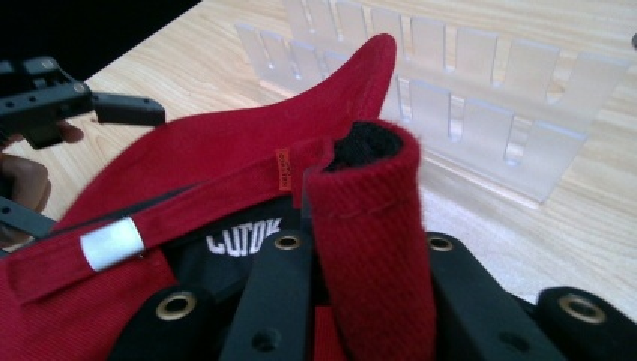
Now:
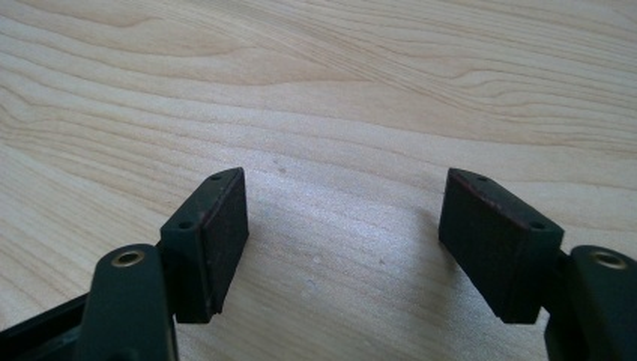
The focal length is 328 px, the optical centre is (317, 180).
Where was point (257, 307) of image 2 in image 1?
out of view
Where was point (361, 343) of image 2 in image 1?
out of view
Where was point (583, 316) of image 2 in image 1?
on the gripper
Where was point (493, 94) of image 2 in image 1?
out of view
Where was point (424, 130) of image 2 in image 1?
out of view
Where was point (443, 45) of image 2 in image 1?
out of view
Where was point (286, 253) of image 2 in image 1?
out of view
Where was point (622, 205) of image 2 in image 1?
out of view
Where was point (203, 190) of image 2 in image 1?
on the gripper
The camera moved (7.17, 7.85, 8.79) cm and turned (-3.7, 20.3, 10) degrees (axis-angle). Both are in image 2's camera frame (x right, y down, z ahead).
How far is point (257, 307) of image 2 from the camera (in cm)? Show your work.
In image 1: out of view, so can't triangulate
Depth by eye ~ 9.8 cm
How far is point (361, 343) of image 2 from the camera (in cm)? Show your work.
In image 1: out of view, so can't triangulate
Depth by eye ~ 9.3 cm
